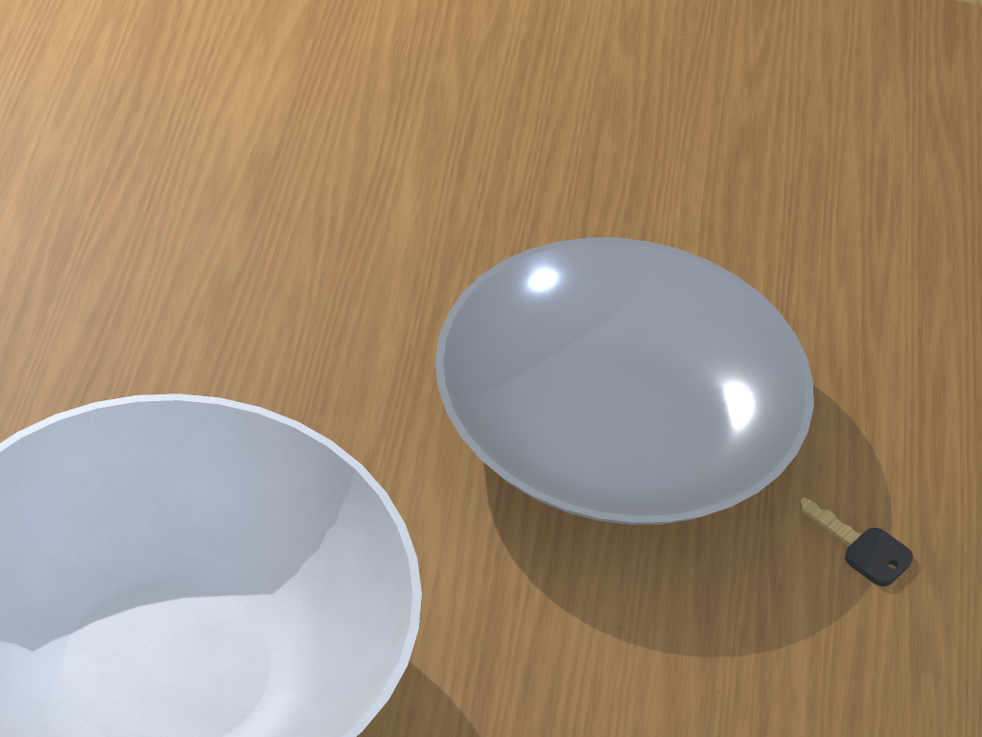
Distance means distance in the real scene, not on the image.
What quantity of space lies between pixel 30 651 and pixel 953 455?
13.91 inches

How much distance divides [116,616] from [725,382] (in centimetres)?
25.1

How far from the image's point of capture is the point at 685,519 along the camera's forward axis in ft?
2.667

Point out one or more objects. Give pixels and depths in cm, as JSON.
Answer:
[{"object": "key", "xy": [864, 547], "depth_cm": 84.3}]

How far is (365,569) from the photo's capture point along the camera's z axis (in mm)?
786

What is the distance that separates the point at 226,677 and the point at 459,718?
0.080 m

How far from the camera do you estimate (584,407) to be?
0.875 m

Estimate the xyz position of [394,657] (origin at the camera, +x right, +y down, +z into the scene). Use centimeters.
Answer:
(-3.1, 9.4, 74.6)

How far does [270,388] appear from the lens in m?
0.873

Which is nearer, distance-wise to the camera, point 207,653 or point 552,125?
point 207,653

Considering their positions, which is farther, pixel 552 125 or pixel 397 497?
pixel 552 125

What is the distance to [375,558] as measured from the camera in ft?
2.570

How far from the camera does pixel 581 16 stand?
1037 millimetres

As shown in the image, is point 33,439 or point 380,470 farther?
point 380,470

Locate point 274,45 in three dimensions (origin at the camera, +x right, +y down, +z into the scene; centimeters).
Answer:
(-9.4, -14.1, 100.5)

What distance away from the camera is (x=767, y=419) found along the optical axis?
86.5cm

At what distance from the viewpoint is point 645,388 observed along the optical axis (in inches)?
34.83

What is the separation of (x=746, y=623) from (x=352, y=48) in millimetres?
334
